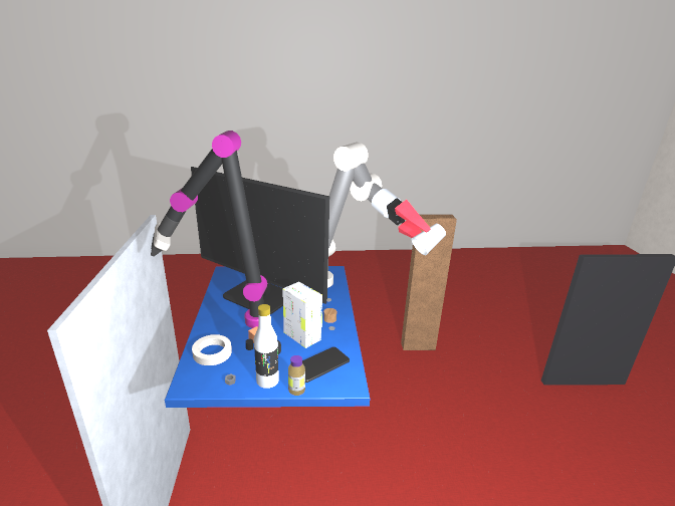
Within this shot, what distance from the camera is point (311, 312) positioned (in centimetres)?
124.0

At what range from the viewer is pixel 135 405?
140.4 centimetres

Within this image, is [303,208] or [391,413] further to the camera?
[391,413]

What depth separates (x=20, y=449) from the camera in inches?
76.67

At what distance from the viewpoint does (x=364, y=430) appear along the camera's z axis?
2.177m

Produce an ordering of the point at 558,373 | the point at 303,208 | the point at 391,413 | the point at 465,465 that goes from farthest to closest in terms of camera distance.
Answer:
the point at 558,373, the point at 391,413, the point at 465,465, the point at 303,208

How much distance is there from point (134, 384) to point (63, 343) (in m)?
0.481

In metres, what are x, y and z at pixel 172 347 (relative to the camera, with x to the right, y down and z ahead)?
(-0.721, 0.412, 1.821)

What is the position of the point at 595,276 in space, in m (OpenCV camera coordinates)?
(1.269, 0.116, 2.243)

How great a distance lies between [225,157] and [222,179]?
11.54 inches

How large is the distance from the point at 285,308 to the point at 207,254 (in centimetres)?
48.0

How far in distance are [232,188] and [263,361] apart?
0.476 metres

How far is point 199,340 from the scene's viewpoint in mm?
1246

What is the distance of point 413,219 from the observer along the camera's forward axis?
1300 millimetres

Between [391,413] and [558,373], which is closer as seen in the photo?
[391,413]

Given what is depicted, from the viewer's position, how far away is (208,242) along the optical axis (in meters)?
1.564

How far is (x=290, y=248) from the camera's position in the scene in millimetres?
1352

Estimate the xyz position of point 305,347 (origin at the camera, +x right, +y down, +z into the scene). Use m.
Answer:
(-0.097, 0.281, 1.274)

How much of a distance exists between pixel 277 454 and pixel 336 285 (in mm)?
961

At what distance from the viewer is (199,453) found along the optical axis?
6.541 feet

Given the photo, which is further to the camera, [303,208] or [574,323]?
[574,323]

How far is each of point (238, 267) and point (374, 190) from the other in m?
0.549

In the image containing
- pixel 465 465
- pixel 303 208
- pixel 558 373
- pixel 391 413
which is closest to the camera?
pixel 303 208
